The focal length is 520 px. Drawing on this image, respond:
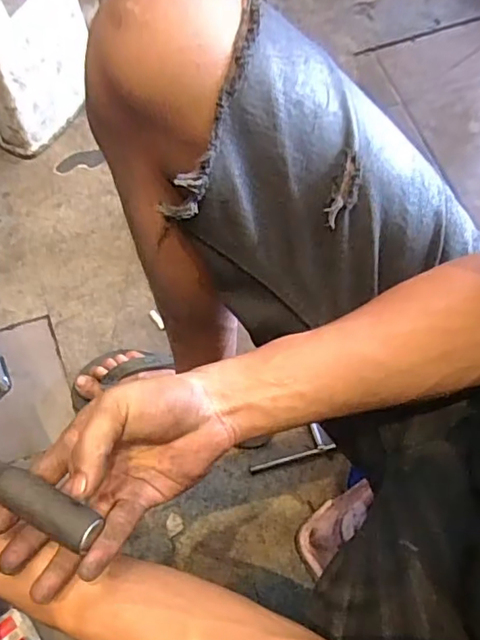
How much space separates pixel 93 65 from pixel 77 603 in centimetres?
32.0

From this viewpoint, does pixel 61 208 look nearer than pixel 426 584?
No

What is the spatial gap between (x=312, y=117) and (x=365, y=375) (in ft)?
0.50

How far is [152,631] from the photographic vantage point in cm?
27.2

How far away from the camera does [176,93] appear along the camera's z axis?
327mm

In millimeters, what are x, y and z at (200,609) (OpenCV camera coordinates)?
(-23, 178, 287)

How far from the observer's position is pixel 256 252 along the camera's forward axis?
0.37 metres

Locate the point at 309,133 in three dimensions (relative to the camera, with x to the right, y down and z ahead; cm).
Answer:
(3.7, -9.9, 34.9)

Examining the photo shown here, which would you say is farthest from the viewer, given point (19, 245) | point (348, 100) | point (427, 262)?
point (19, 245)

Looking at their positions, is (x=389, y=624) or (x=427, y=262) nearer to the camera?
(x=389, y=624)

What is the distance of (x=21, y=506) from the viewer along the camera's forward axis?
10.77 inches

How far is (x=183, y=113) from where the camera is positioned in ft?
1.09

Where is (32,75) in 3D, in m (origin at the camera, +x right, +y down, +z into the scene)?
(-0.326, -0.353, 0.891)

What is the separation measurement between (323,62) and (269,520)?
493 millimetres

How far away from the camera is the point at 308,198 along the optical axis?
36.4 cm

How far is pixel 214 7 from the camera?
1.070 ft

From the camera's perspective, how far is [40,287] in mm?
808

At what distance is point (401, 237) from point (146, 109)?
0.18 meters

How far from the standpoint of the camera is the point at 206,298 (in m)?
0.47

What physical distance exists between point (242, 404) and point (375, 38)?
36.56 inches

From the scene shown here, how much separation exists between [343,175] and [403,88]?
29.91 inches

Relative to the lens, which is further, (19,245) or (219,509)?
(19,245)

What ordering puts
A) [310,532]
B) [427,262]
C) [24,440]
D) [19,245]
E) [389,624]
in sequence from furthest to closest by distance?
[19,245] → [24,440] → [310,532] → [427,262] → [389,624]
